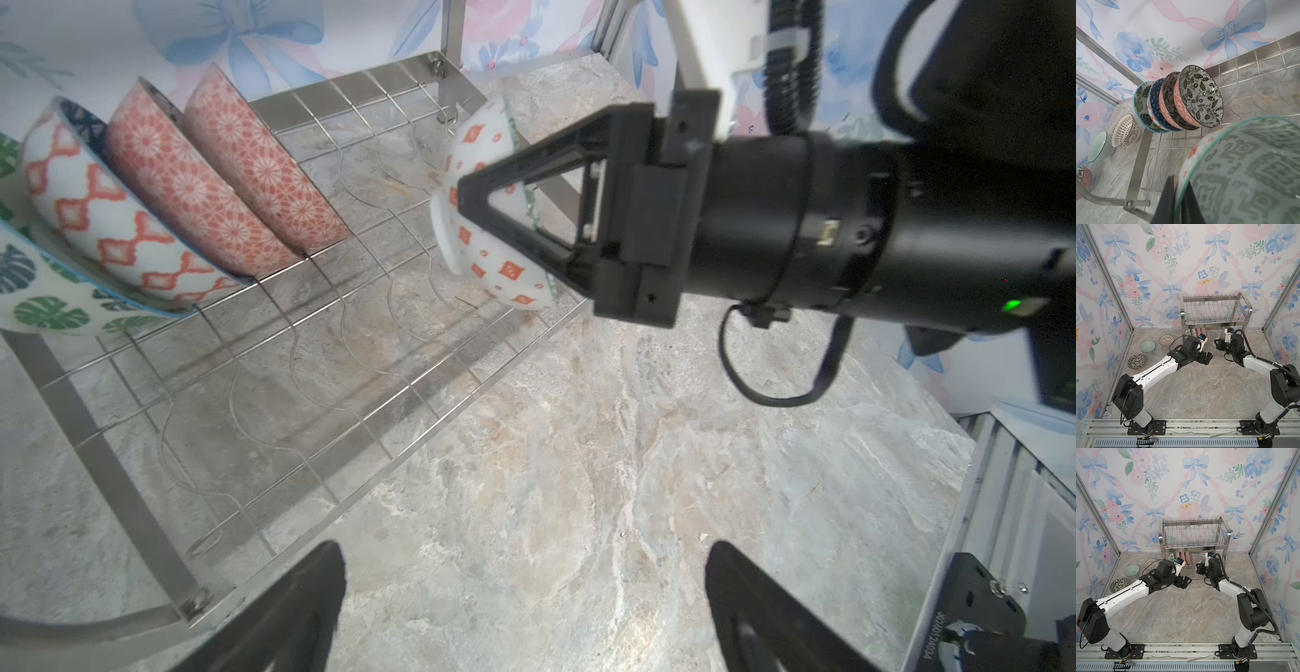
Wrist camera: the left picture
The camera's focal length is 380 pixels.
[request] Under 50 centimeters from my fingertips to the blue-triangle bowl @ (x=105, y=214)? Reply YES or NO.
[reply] YES
